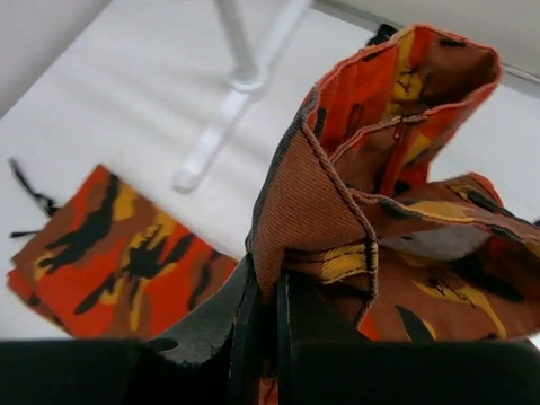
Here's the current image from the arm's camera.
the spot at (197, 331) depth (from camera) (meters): 0.082
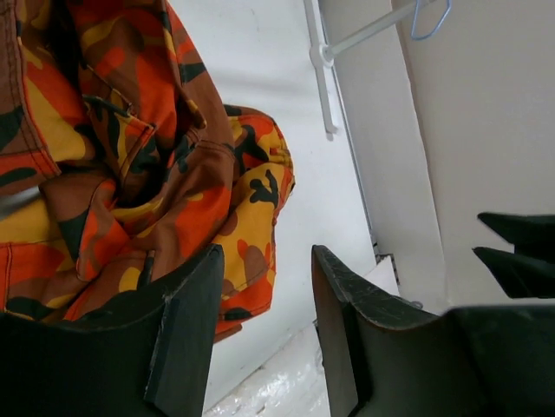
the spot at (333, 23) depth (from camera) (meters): 0.886
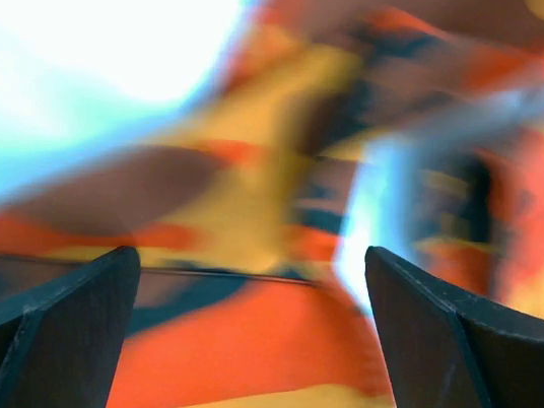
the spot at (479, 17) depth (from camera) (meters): 0.187
